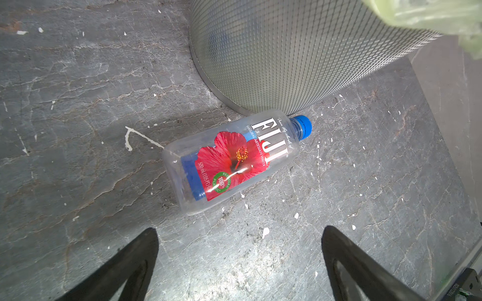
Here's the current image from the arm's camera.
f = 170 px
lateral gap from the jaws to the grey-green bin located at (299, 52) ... right by 4.7 cm
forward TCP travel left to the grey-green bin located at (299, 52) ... 8.8 cm
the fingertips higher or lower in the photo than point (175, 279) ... higher
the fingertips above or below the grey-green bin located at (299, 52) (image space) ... below
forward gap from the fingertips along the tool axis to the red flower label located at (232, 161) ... 5.9 cm
